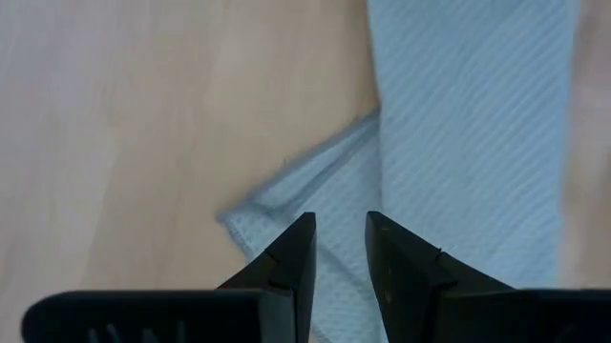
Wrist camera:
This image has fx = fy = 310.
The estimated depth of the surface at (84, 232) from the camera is 19.5 cm.
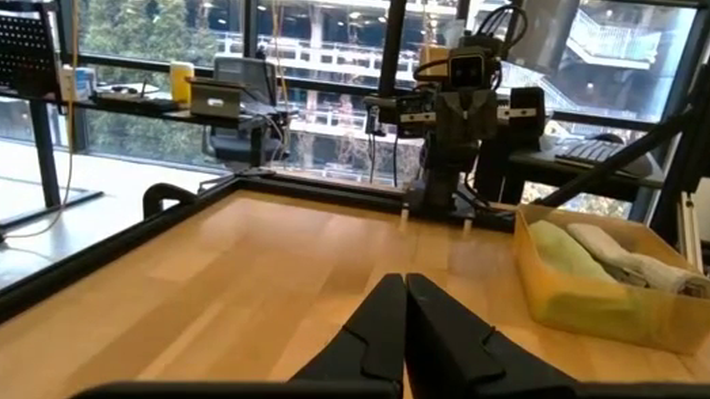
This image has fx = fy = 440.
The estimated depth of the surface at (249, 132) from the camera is 229.6 cm.
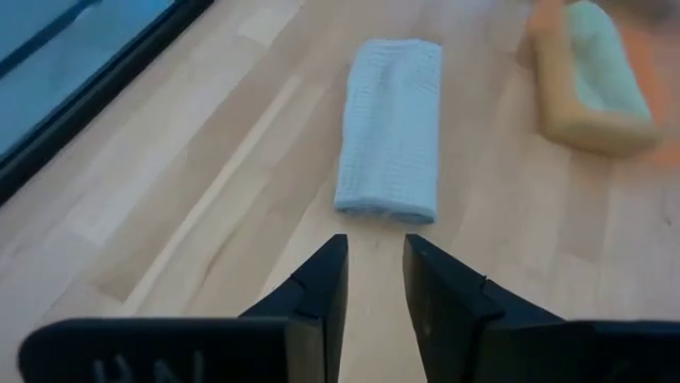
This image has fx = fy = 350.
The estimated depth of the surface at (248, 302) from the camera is 28.4 cm.
